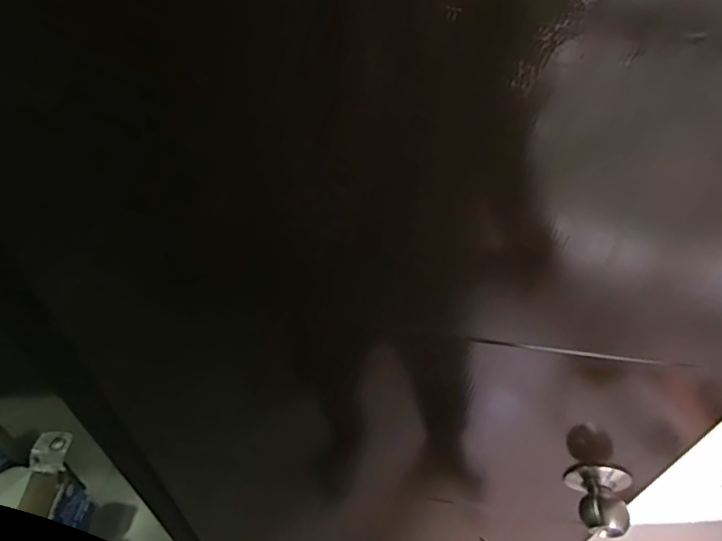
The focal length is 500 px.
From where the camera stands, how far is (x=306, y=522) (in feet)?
4.904

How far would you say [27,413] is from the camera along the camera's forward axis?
153.0cm

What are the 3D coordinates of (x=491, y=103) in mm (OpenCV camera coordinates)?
(327, -421, 1284)

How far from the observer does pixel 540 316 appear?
1499mm

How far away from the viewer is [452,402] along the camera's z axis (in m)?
1.449

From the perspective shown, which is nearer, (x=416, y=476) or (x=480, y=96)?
(x=480, y=96)

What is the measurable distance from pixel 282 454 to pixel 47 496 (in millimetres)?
644

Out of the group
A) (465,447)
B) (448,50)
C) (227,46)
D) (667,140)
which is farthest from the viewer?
(465,447)

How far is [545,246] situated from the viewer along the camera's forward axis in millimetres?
1481

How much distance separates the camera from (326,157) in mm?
1281

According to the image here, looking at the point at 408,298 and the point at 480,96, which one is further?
the point at 408,298

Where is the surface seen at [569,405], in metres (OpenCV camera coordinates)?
(0.528, 0.344, 1.313)

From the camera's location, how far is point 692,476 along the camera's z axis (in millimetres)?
1578

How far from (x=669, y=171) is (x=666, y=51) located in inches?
11.11

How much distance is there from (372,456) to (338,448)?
0.350 feet

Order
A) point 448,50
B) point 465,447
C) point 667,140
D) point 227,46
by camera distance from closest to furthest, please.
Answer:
point 227,46, point 448,50, point 667,140, point 465,447

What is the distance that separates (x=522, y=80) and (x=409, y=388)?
2.899 feet

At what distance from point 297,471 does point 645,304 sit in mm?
1085

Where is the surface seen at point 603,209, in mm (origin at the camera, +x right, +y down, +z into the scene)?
(658, -165, 1408)

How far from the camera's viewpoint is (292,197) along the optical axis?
136.4 centimetres

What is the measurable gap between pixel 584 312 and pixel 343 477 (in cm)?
85.0

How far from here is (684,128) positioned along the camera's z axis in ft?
4.041

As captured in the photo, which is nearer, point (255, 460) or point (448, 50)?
point (448, 50)
